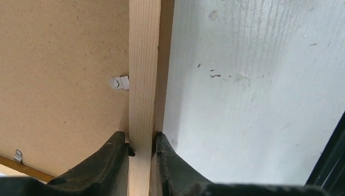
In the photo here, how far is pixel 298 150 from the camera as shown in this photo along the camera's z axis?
0.756 ft

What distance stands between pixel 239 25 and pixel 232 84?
0.157 ft

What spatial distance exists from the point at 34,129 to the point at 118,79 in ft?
0.349

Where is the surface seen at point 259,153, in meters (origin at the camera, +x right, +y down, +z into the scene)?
(0.085, 0.055, 0.236)

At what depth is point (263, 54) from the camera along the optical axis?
0.188 metres

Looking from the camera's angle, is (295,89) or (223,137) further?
(223,137)

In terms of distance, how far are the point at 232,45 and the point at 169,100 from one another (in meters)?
0.070

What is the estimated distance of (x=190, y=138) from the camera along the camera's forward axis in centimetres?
23.6

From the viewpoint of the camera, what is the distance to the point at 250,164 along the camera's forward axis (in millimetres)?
245

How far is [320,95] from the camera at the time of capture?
0.658 ft

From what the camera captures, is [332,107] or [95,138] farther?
[332,107]

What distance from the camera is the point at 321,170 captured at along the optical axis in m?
0.240

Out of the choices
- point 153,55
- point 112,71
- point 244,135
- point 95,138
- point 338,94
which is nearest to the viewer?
point 153,55

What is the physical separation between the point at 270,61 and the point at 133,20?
0.406ft

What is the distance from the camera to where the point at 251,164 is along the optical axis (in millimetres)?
244

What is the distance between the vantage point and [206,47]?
189 millimetres

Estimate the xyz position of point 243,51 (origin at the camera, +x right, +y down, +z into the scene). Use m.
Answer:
(0.055, -0.035, 0.188)
